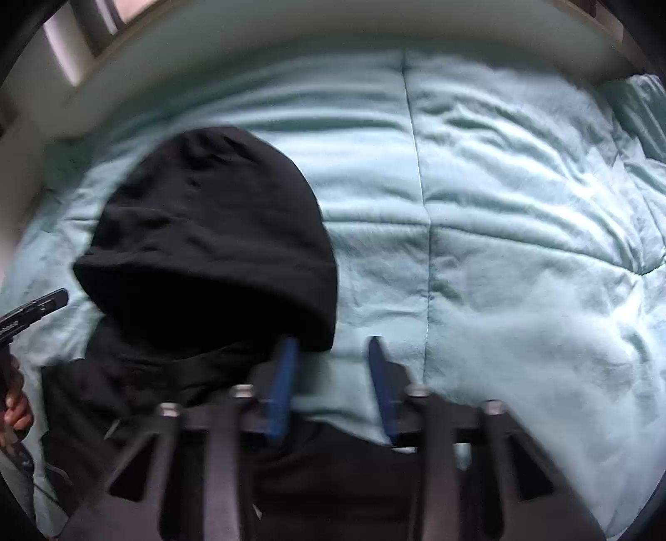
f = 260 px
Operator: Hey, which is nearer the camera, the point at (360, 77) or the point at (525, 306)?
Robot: the point at (525, 306)
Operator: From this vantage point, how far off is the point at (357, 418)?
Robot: 5.2 inches
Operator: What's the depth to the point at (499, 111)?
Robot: 7.1 inches
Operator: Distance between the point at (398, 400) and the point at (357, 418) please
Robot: 2.7 inches
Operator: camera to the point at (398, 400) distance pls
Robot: 3.0 inches
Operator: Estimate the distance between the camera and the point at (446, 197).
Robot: 6.6 inches
